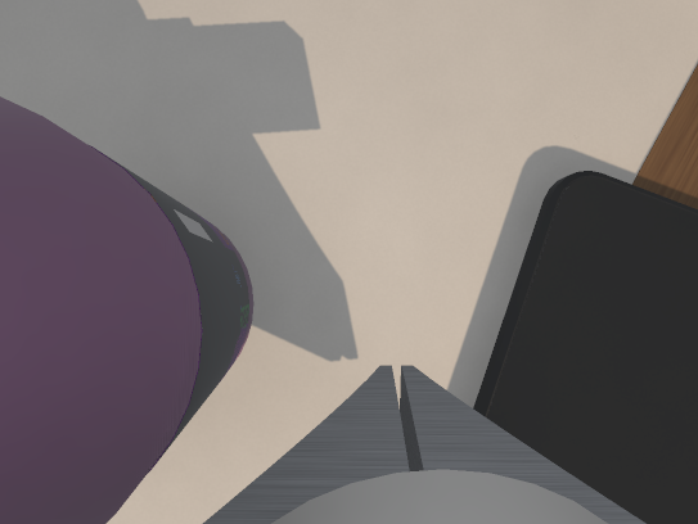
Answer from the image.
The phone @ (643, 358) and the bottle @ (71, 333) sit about one hundred fifty-two millimetres from each other.
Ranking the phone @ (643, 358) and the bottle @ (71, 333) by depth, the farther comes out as the phone.
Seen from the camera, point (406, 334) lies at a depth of one hundred seventy millimetres.
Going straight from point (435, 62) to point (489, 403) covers ninety-one millimetres.
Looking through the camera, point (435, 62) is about one hundred seventy-two millimetres away.
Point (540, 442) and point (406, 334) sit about forty-three millimetres from each other.
